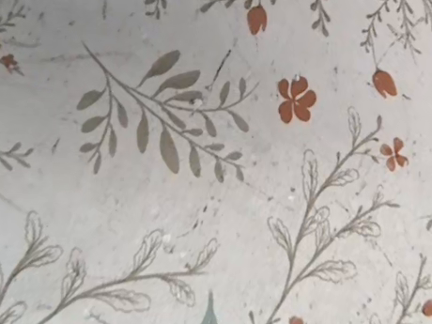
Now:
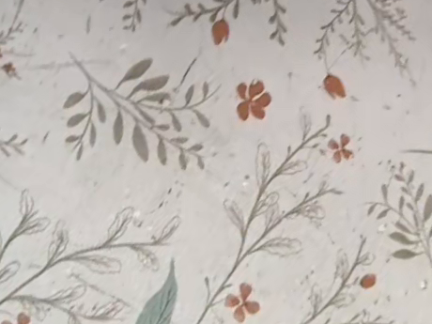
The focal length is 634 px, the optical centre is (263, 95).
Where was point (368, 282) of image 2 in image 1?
[430, 308]
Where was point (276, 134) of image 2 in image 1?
[323, 139]
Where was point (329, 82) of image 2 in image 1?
[378, 78]
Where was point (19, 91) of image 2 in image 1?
[22, 89]
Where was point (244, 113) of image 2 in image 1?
[287, 114]
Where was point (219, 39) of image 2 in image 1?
[255, 29]
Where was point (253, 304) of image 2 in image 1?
out of view
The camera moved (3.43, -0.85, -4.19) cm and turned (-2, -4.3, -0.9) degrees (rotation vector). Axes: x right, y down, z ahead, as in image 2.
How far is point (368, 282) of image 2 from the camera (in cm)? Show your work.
Same point in image 1: (430, 308)
Lens distortion: small, but non-square pixels can throw off triangulation
Estimated depth ~ 28.1 cm
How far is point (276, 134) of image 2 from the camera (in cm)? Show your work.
Same point in image 1: (323, 139)
Lens distortion: small
Without the rotation = (323, 139) rotated by (2, 4.3, 0.9) degrees = (371, 118)
Disparity in x = 371 - 276 = 95 px
Pixels from centre = 371 - 263 = 108 px
Depth = (focal length * move right - pixels from centre * move ahead) / disparity = (634 * 3.43 - 108 * (-4.19)) / 95 = (2174.62 - (-452.52)) / 95 = 2627.14 / 95 = 27.7 cm
